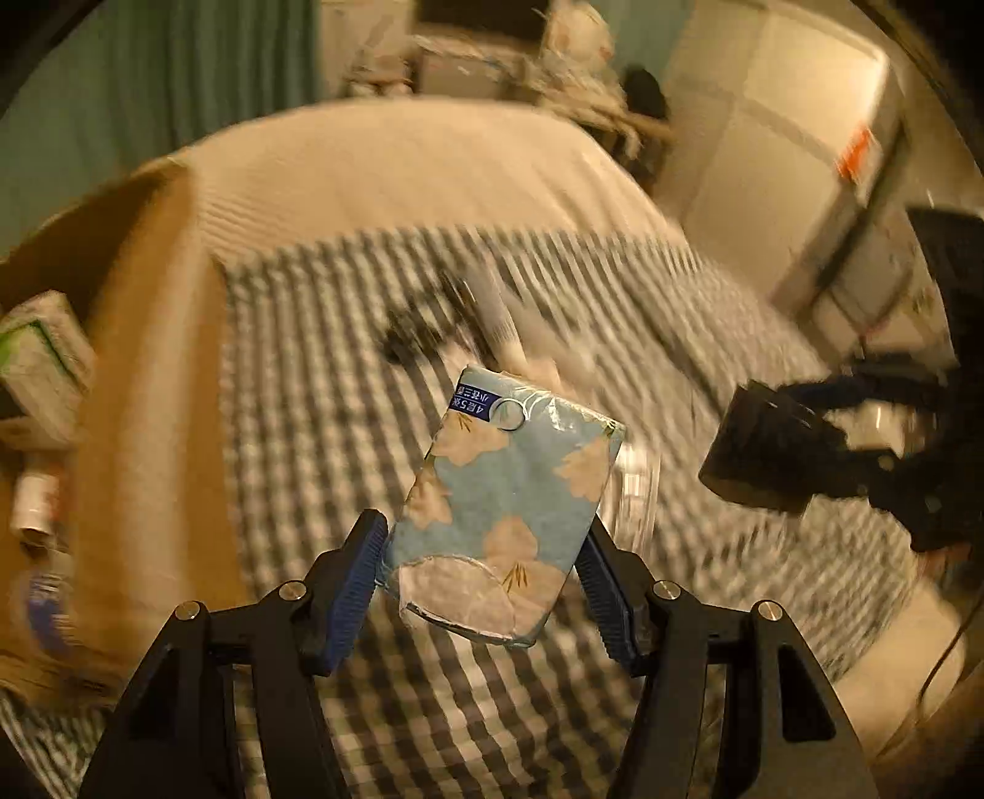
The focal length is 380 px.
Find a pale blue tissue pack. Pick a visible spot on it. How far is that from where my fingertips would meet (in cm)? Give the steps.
Where the fingertips would meet: at (478, 514), depth ≈ 13.1 cm
Pale blue tissue pack: at (500, 506), depth ≈ 10.3 cm
Forward = object depth - fingertip depth = 10.3 - 13.1 = -2.8 cm
Right of the fingertips ≈ 0.6 cm
Down from the fingertips ≈ -1.0 cm
Total distance = sqrt(forward^2 + right^2 + down^2) = sqrt((-2.8)^2 + 0.6^2 + (-1.0)^2) = 3.0 cm
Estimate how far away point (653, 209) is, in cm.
48.7
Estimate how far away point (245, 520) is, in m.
0.187
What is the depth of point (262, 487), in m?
0.200
